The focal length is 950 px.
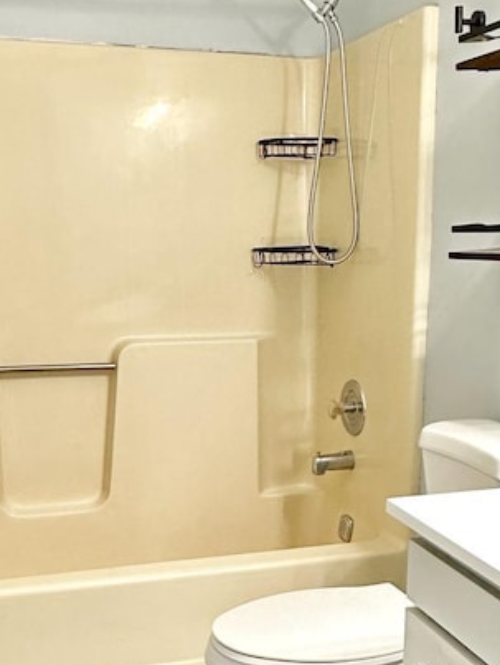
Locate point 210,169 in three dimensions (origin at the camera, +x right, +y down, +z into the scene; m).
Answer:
(-0.13, -0.52, 3.12)

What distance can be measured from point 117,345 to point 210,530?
2.21ft

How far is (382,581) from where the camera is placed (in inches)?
101

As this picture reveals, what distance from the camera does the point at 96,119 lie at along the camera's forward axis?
9.86ft

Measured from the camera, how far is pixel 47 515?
298 cm

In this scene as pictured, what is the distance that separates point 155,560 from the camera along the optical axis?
119 inches

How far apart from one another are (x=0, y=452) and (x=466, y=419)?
147 centimetres

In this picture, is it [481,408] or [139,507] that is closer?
[481,408]

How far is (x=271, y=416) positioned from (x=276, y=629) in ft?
4.49

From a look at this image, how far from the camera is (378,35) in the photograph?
2.73 meters

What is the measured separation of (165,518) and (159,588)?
59 centimetres

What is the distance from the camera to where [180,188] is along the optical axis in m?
3.10

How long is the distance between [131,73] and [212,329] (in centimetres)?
83

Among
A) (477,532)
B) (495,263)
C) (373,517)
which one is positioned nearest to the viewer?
(477,532)

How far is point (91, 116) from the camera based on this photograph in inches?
118

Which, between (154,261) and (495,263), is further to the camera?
(154,261)

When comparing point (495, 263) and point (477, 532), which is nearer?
point (477, 532)

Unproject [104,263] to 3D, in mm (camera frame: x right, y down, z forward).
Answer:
(-457, -214, 3041)

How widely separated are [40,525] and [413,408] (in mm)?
1235

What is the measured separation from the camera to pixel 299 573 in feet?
8.41

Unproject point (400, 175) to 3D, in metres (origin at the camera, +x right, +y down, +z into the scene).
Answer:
(0.41, -0.42, 2.63)

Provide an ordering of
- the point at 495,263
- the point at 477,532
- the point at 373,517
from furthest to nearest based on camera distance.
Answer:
the point at 373,517
the point at 495,263
the point at 477,532

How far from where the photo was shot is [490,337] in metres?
2.25
